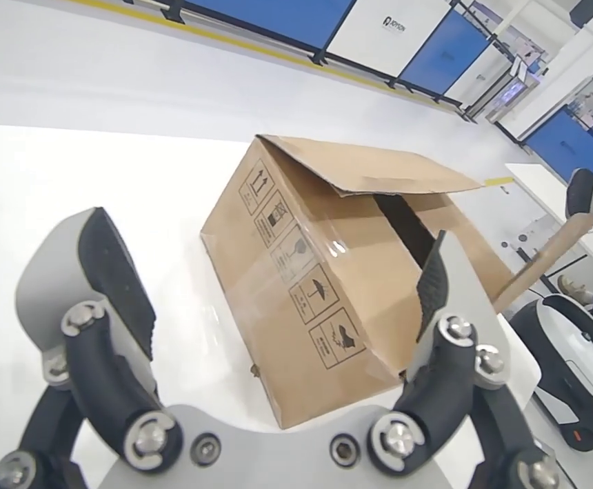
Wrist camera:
* **the box near <309, 267> distance from viewpoint:** 27 cm
* **point <541, 41> camera distance:** 609 cm
* **farther from lens, point <431, 444> or point <167, 1>:** point <167, 1>
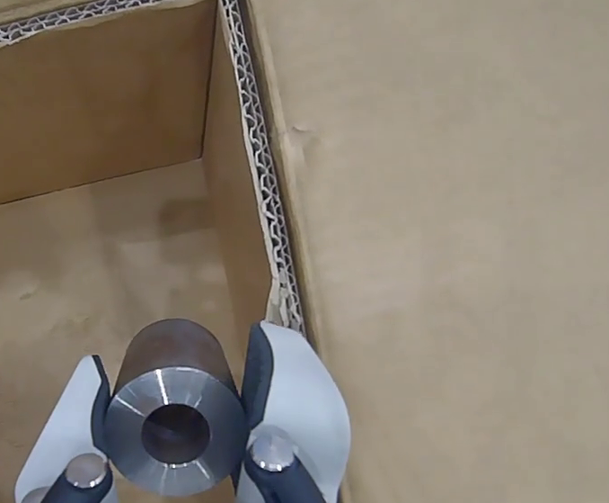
* **the short metal cylinder near <173, 418> distance from viewpoint:** 10 cm
* **point <412, 300> camera distance:** 14 cm
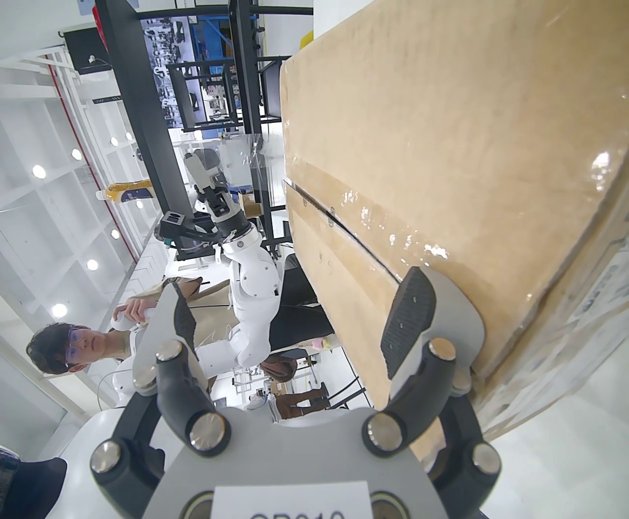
* **point <262, 305> distance from viewpoint:** 50 cm
* **point <259, 258> camera distance:** 45 cm
